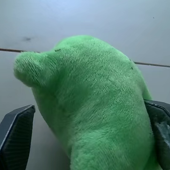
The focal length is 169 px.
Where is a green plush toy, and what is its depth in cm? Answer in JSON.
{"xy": [101, 115], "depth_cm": 7.7}
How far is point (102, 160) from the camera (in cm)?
6.7
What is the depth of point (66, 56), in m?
0.09
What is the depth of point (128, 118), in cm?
7.5
